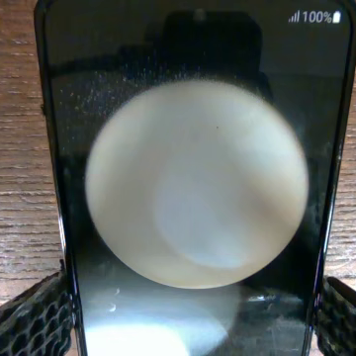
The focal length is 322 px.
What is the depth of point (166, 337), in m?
0.10
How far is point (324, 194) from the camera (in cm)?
9.0
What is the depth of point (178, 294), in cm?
9.5
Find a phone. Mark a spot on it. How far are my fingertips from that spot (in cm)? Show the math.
Where the fingertips would meet: pixel (198, 292), depth ≈ 9.5 cm
Phone: pixel (196, 199), depth ≈ 8.7 cm
Forward = object depth − fingertip depth = 8.7 − 9.5 = -0.8 cm
Right of the fingertips ≈ -0.1 cm
Down from the fingertips ≈ -2.8 cm
Straight-line distance = √(forward² + right² + down²) = √((-0.8)² + (-0.1)² + (-2.8)²) = 2.9 cm
